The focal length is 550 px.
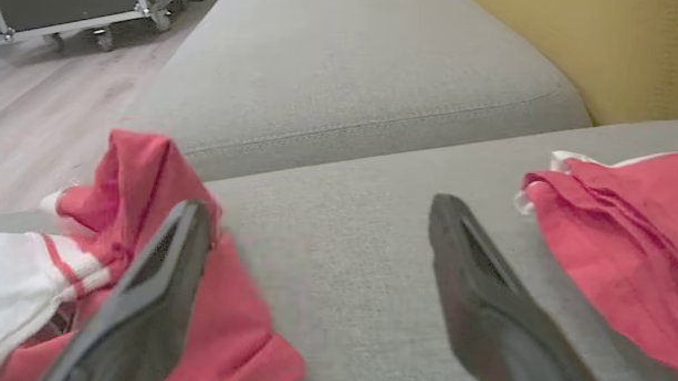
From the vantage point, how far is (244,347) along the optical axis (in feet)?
0.727

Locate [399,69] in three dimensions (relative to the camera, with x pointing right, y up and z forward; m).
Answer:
(0.068, 0.138, 0.619)

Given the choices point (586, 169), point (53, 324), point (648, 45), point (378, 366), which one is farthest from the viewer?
point (648, 45)

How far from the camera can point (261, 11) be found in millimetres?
968

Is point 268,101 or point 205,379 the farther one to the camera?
point 268,101

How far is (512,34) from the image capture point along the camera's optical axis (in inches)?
28.25

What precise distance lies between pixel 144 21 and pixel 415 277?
290.9cm

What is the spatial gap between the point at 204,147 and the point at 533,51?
408 mm

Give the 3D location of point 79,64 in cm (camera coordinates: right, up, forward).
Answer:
(-115.3, 55.8, 234.2)

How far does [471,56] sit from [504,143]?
241 millimetres

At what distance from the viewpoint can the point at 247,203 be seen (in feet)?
1.233

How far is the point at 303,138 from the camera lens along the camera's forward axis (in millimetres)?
571

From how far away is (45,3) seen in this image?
7.772ft

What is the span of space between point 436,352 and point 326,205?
5.62 inches

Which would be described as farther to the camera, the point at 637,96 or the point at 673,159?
the point at 637,96

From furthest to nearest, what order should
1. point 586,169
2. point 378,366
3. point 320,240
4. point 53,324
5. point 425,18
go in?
point 425,18, point 320,240, point 586,169, point 378,366, point 53,324

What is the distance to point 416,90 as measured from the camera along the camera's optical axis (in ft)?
1.922

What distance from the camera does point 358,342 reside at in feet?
0.818

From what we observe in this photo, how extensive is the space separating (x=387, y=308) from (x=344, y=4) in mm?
746

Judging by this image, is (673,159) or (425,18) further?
(425,18)

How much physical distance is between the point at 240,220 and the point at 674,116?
0.436 metres

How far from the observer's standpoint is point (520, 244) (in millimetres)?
299

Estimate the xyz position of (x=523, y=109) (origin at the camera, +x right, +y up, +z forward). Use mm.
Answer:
(192, 84, 577)
